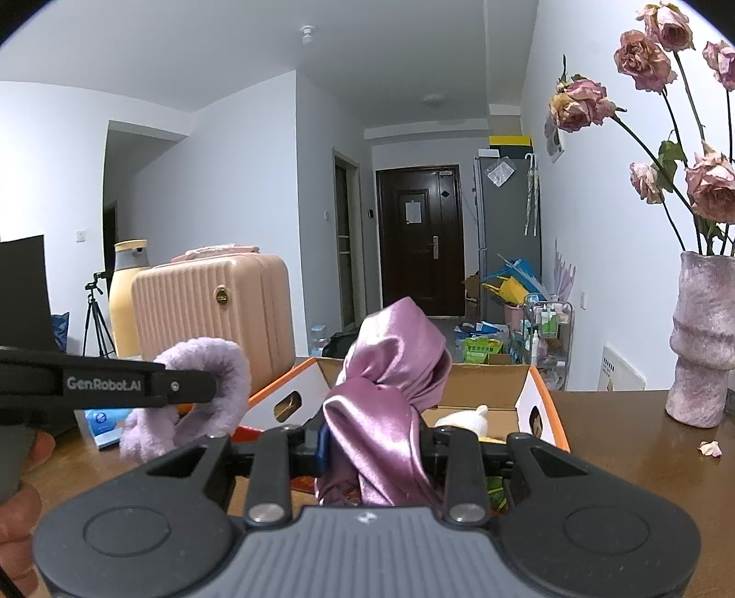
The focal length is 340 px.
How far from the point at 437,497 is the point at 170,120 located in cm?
386.8

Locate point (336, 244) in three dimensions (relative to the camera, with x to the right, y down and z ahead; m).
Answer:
(-0.335, -0.908, 3.473)

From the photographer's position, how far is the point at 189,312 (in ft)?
1.666

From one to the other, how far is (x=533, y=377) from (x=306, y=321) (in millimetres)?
2628

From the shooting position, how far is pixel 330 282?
132.57 inches

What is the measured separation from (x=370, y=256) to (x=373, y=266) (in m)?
0.158

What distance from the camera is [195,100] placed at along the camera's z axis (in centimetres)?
252.9

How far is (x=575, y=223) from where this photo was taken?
1570 mm

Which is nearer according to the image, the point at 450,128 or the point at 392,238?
the point at 450,128

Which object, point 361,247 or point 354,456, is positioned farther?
point 361,247

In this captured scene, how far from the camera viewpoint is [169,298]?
514mm

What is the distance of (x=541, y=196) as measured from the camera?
94.40 inches

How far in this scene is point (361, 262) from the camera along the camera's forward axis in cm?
411.8

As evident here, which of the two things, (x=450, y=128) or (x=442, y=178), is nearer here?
(x=450, y=128)

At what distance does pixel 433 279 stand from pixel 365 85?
274.5cm

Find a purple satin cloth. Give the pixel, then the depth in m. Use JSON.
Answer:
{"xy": [391, 391], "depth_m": 0.120}

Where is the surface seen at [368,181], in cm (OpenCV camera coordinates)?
(-0.2, -202.3, 431.6)

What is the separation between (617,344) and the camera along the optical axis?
42.02 inches

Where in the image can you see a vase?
(701, 341)
